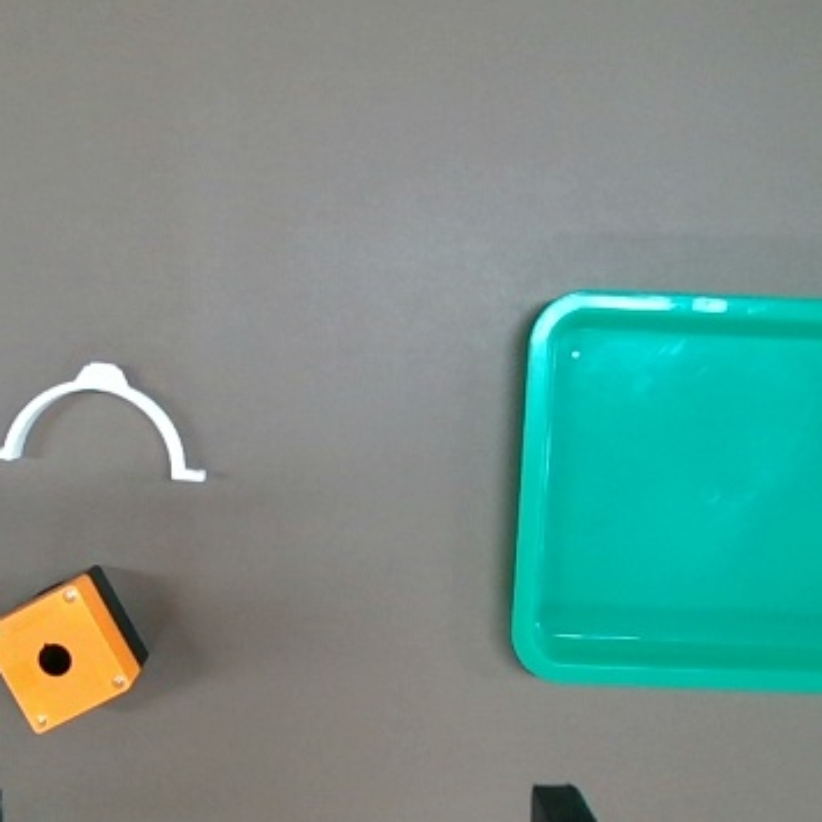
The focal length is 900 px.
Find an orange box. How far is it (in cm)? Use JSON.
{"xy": [68, 649], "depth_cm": 57.3}
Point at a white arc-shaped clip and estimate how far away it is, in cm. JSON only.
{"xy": [98, 376], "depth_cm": 60.3}
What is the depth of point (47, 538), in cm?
63.1
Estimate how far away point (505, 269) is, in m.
0.606
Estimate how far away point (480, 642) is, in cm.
63.7
